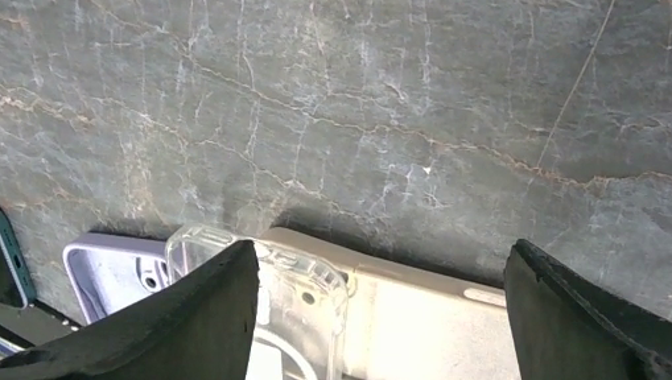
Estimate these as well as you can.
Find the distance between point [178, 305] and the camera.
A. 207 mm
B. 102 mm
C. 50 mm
B. 102 mm
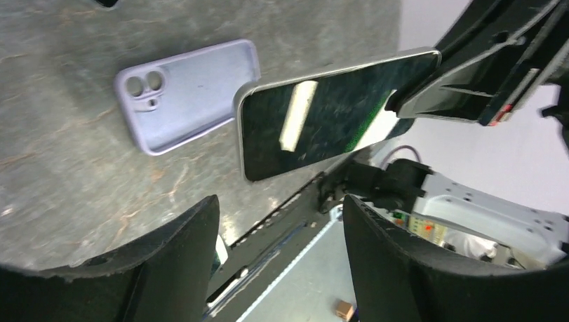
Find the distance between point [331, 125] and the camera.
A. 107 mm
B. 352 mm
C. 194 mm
C. 194 mm
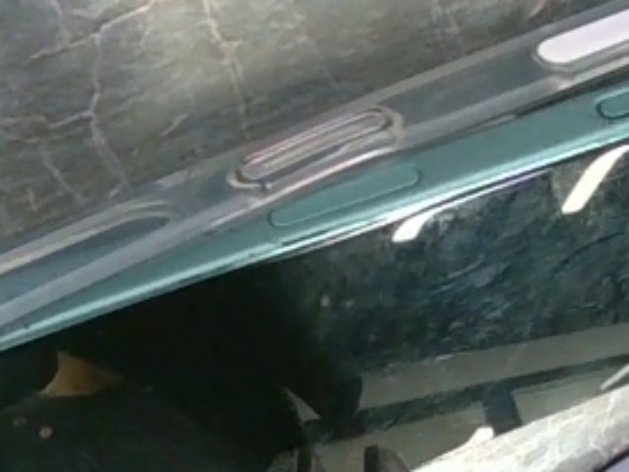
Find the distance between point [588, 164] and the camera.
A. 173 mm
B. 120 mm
B. 120 mm
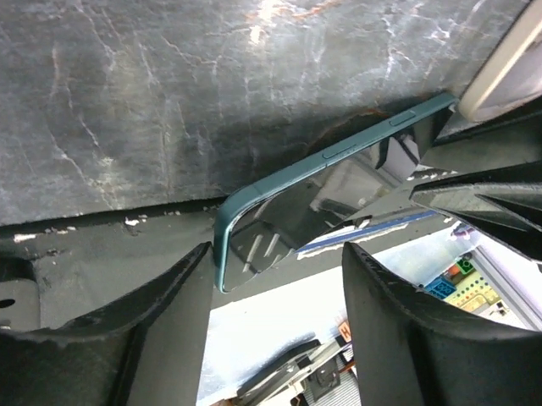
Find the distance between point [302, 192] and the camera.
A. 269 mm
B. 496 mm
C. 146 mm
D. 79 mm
C. 146 mm
